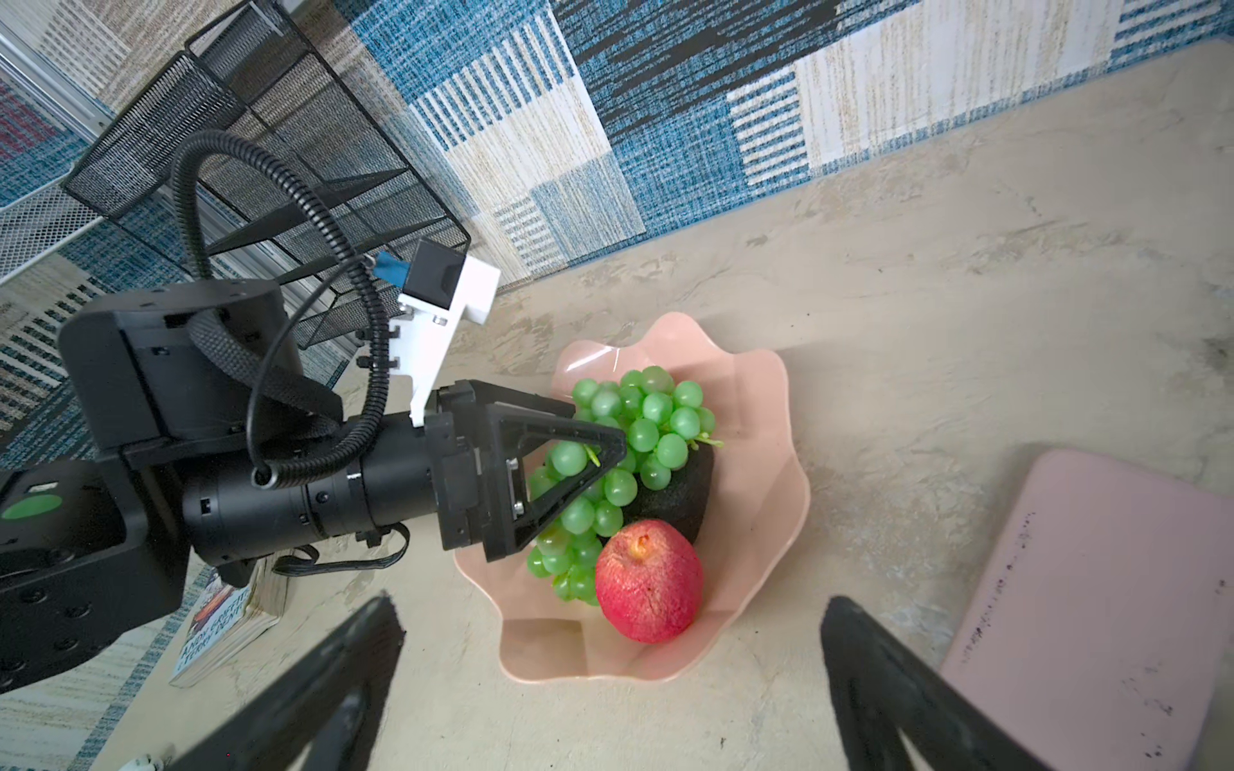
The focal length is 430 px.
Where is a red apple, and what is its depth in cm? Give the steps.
Position in the image: (648, 568)
Opposite edges: (608, 619), (691, 545)
Span in the image = sqrt((691 - 608)**2 + (619 - 545)**2) = 111 px
True span ~ 5.8 cm
Distance = focal length * true span / span in the image = 430 * 5.8 / 111 = 22.5 cm
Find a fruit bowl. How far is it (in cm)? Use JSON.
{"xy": [559, 638], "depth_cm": 26.4}
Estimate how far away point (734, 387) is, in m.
0.317
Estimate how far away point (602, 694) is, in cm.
27.5
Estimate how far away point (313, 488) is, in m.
0.208
